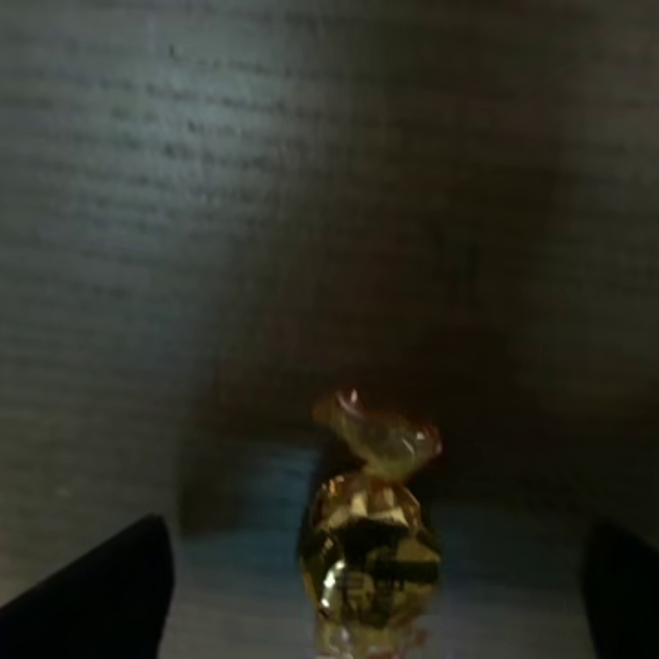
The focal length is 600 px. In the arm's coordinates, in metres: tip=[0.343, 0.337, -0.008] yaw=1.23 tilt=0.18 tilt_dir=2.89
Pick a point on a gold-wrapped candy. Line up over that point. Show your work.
Gold-wrapped candy: at (370, 550)
Spot straight below the gripper: (386, 519)
Gap right in the image ≈ -0.003 m
Gap up in the image ≈ 0.002 m
Image right, in the arm's axes = (cos(yaw), sin(yaw)) = (cos(1.23), sin(1.23)) = (0.334, 0.942)
Image up, in the arm's axes = (-sin(yaw), cos(yaw)) = (-0.942, 0.334)
Move = gap right · image right + gap up · image up = -0.003 · (0.334, 0.942) + 0.002 · (-0.942, 0.334) = (-0.003, -0.002) m
Target = tip + move = (0.343, 0.337) + (-0.003, -0.002) = (0.340, 0.335) m
Distance to move = √((-0.003)² + (-0.002)²) = 0.004 m
Lined up before the move (within 0.02 m)? 0.004 < 0.02, so yes
